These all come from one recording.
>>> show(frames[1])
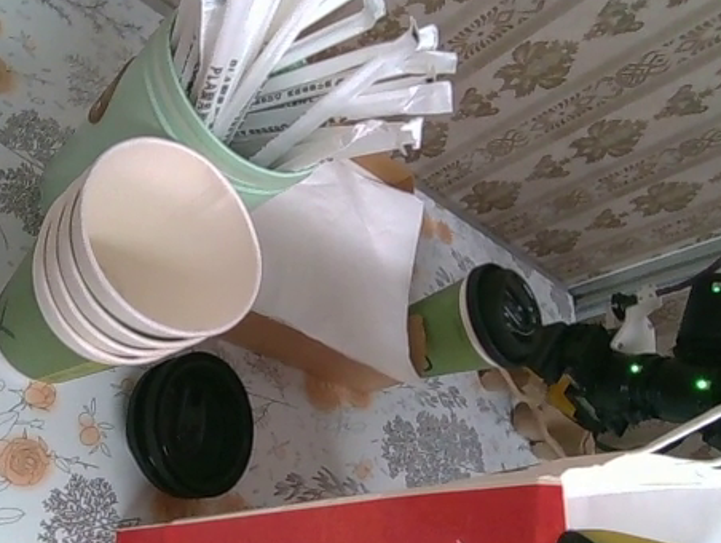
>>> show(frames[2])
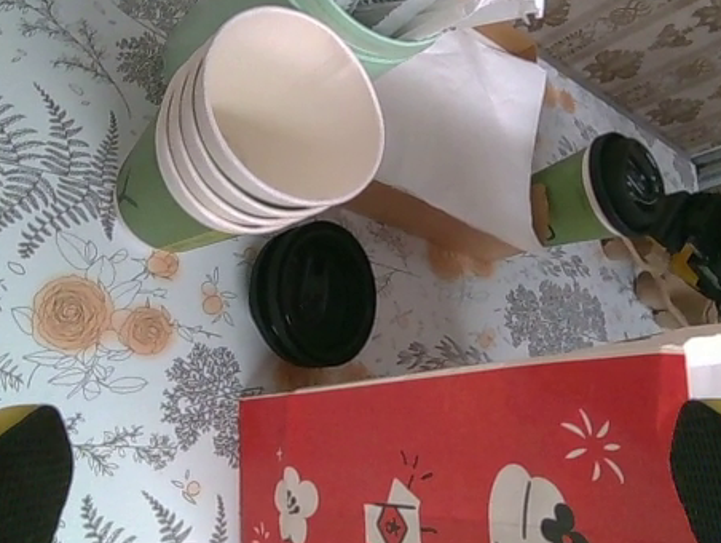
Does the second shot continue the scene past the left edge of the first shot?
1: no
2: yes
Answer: 2: yes
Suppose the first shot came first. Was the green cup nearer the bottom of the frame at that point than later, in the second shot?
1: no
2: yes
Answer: 2: yes
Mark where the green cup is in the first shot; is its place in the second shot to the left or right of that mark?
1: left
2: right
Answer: 2: right
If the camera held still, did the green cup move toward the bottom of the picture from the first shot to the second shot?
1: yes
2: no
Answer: 2: no
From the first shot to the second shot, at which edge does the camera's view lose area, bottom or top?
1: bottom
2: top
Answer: 2: top
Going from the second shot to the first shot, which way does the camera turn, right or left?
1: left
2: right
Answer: 2: right
